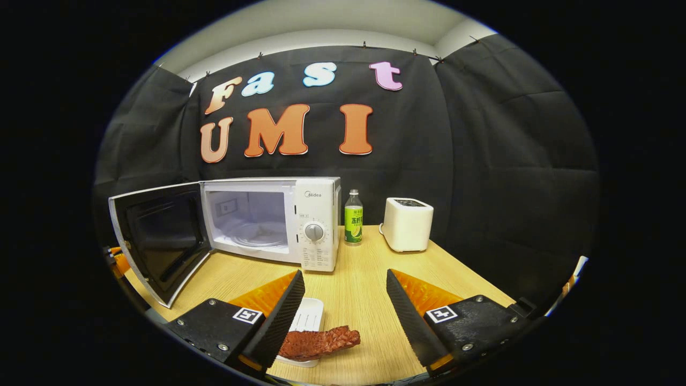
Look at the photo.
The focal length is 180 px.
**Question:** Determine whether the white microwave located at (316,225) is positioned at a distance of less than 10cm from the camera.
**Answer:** No

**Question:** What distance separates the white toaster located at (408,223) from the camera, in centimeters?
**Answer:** 45.1cm

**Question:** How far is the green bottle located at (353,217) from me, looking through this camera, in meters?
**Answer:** 0.544m

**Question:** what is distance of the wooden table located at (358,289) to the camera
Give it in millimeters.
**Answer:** 309mm

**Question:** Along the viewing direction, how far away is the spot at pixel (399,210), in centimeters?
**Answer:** 46.1cm

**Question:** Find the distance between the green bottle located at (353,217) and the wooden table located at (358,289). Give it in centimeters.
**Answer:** 27.7cm

